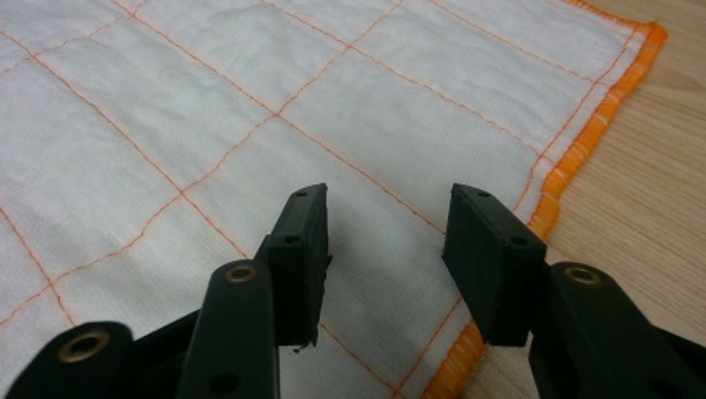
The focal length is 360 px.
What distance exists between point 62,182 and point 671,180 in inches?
8.23

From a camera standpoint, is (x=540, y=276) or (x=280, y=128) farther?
(x=280, y=128)

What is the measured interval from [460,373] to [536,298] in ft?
0.125

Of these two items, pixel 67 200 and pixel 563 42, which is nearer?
pixel 67 200

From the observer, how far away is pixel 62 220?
11.9 cm

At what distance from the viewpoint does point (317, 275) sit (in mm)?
80

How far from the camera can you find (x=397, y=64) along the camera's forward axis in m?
0.149

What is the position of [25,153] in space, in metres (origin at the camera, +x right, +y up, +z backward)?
(-0.121, 0.017, -0.133)

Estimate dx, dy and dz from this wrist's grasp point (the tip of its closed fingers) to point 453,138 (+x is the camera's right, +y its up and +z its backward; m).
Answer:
(0.028, 0.028, -0.018)

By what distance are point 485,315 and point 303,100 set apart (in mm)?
102

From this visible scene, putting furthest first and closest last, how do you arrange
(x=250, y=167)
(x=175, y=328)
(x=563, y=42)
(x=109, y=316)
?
(x=563, y=42) > (x=250, y=167) > (x=109, y=316) > (x=175, y=328)

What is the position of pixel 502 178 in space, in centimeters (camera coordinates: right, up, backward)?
(5.1, 0.7, -12.2)

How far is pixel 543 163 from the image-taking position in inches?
4.92

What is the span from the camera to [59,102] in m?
0.144

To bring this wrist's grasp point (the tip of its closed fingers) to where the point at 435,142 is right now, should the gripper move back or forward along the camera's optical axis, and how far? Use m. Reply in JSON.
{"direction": "forward", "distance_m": 0.018}

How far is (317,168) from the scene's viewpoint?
0.413ft

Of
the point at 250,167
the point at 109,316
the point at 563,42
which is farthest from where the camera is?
the point at 563,42

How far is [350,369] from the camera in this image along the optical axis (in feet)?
0.315

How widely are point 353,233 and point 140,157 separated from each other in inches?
3.27

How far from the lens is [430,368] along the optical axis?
0.096 m

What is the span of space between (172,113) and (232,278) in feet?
0.327

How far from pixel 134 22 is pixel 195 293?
13.6 centimetres

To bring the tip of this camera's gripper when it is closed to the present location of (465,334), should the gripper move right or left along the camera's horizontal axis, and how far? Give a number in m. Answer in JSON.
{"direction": "right", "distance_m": 0.022}

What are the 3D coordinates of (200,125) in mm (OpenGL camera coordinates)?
(-57, 28, -136)

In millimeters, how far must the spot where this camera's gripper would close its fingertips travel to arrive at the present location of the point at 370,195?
12

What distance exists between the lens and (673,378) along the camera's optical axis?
1.80 inches
